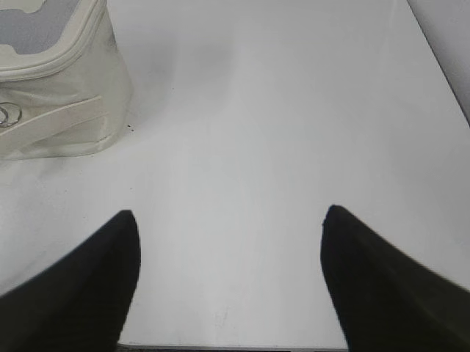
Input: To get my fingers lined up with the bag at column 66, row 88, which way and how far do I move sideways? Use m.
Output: 0.149 m left.
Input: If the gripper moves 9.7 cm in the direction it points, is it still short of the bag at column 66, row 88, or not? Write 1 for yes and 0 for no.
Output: 1
